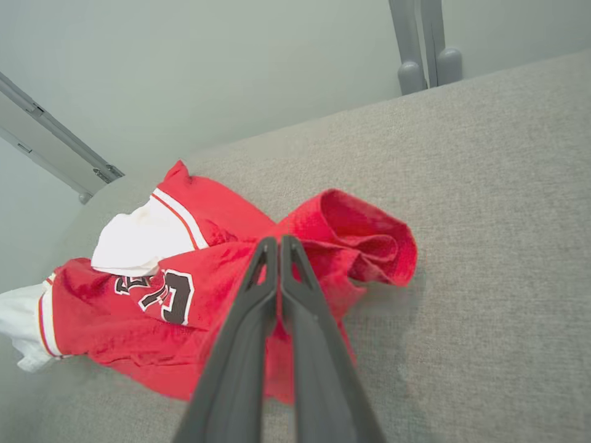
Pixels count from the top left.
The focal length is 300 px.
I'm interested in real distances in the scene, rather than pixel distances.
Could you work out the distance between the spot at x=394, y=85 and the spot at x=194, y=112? The distance from the spot at x=394, y=85 to the spot at x=194, y=112 is 479 millimetres.
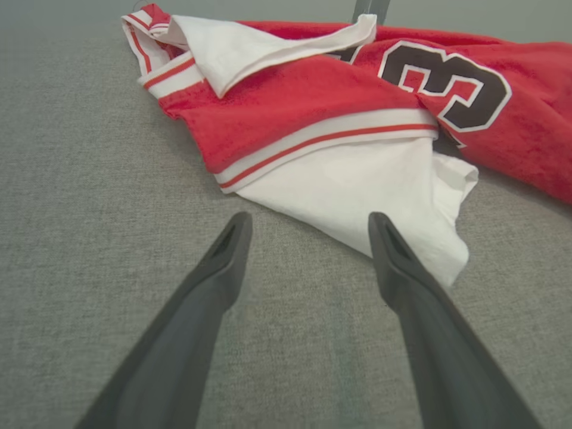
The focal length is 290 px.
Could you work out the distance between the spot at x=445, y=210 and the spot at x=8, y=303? The distance from the spot at x=445, y=210 to the spot at x=8, y=303 is 214 millimetres.
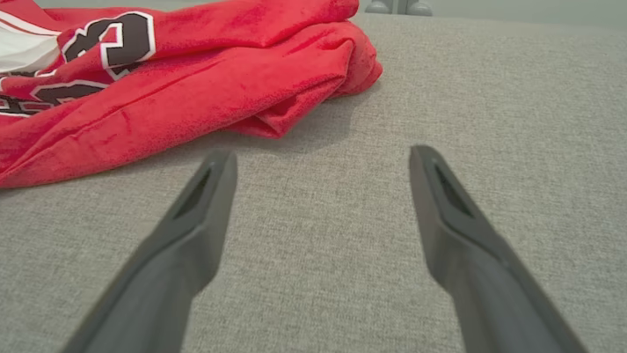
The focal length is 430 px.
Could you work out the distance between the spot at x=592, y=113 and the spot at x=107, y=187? The distance from the spot at x=592, y=113 to the spot at x=107, y=187 is 295 millimetres.
